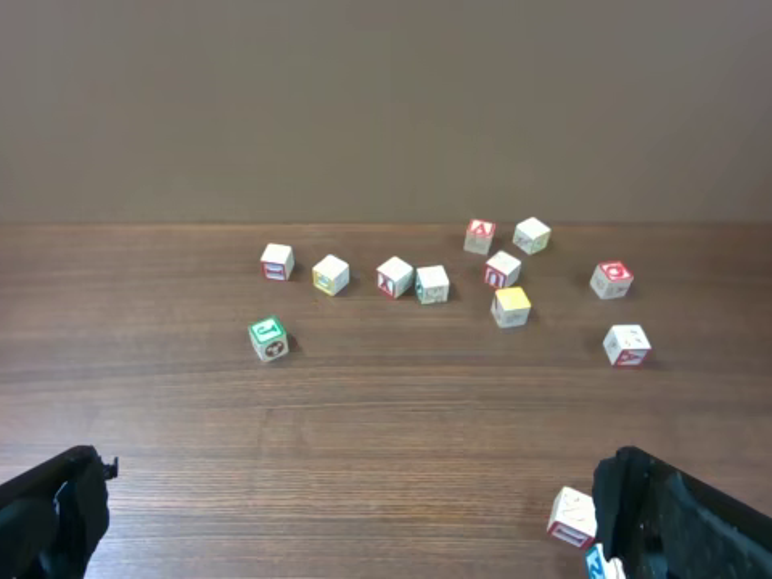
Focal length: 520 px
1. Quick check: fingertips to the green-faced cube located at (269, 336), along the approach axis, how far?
Ignoring sideways offset, the green-faced cube located at (269, 336) is ahead of the fingertips along the approach axis by 37.8 centimeters.
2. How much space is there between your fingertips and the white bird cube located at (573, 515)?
The distance separating the white bird cube located at (573, 515) from the fingertips is 36.8 centimeters.
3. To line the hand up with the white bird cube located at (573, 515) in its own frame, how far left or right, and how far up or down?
To center the white bird cube located at (573, 515) on the tool axis, the gripper moves 16.2 centimeters right and 25.6 centimeters down.
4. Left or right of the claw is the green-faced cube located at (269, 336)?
From the hand's current position, the green-faced cube located at (269, 336) is to the left.
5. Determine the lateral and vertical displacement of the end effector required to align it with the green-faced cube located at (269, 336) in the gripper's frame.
The sideways and vertical offset from the gripper's axis to the green-faced cube located at (269, 336) is 9.2 centimeters left and 20.0 centimeters down.
